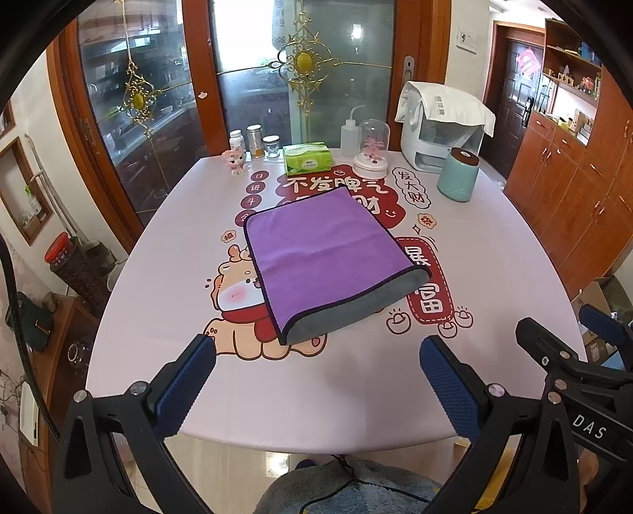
Q1. The spot at pixel x=418, y=386 is how far from the camera? Reply in plain English.
A1. The depth is 12.4 in.

Q2. Let me know how far beyond the spot at pixel x=473, y=178 the spot at pixel x=254, y=150 sits along the viewing direction. Reply in plain English.
A2. It's 8.4 in deeper.

Q3. Next: the spot at pixel x=449, y=180 or the spot at pixel x=497, y=247, which is closer to the camera? Reply in plain English.
A3. I'd say the spot at pixel x=497, y=247.

Q4. In this picture, how far from the camera is the spot at pixel x=406, y=197? Reply in plain English.
A4. It's about 24.1 in away.

Q5. Compute the depth of the spot at pixel x=366, y=228 in camera coordinates. Reply in plain English.
A5. Approximately 20.6 in.

Q6. For the log: distance between the spot at pixel x=449, y=180 and the spot at pixel x=473, y=178? Reply in plain English.
A6. They're about 2.9 in apart.

